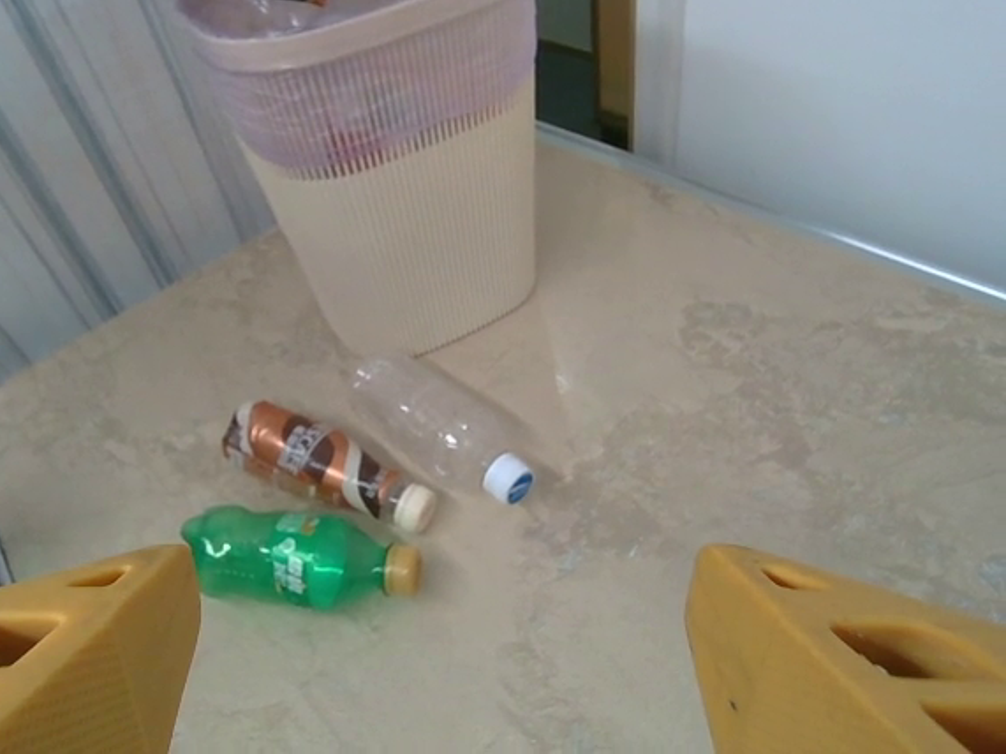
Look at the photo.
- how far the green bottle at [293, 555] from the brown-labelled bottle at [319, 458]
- 7.9 cm.
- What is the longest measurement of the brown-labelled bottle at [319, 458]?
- 16.5 cm.
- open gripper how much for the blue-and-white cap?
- 3.1 cm.
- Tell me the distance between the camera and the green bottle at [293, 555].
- 43.0 cm.
